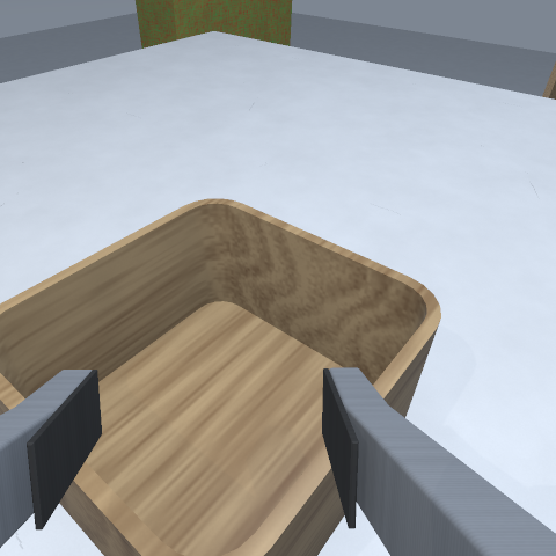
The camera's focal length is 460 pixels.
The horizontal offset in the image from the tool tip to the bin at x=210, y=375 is 13 millimeters to the left.
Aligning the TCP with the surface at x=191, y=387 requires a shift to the left.
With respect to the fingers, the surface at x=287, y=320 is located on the right.
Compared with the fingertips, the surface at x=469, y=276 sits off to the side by 168 millimeters to the right.
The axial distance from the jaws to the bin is 124 millimeters.
